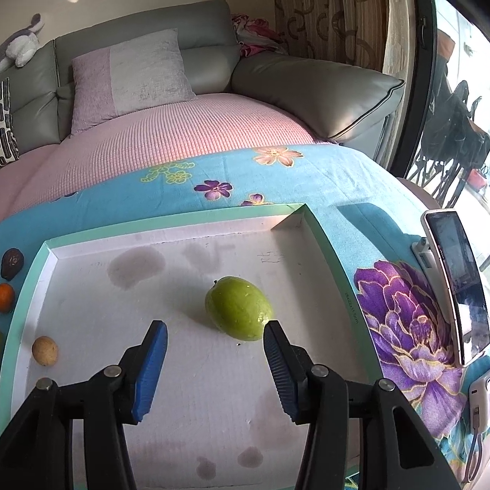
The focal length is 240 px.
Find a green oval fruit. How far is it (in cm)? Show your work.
Location: (239, 309)
Edges: (224, 331), (253, 284)
Span in pixels = sqrt((253 - 224)**2 + (331 - 284)**2) = 55 px
Actual span ~ 3.7 cm
Distance from the camera = focal length * actual span / span in pixels = 240 * 3.7 / 55 = 16.1 cm
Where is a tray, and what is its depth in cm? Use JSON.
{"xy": [215, 433], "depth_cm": 13.0}
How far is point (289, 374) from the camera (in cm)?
7.5
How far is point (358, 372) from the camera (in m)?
0.140
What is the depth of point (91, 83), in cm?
50.7
